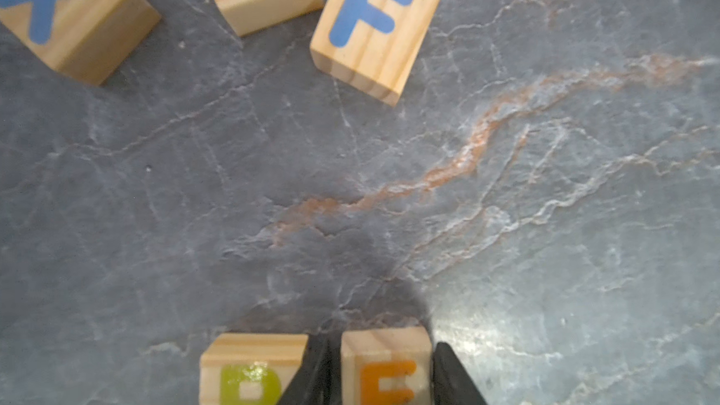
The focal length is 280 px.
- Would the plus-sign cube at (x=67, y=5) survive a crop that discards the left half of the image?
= no
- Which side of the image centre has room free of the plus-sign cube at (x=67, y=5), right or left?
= right
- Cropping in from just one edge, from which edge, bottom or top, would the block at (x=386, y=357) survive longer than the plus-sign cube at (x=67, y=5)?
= top
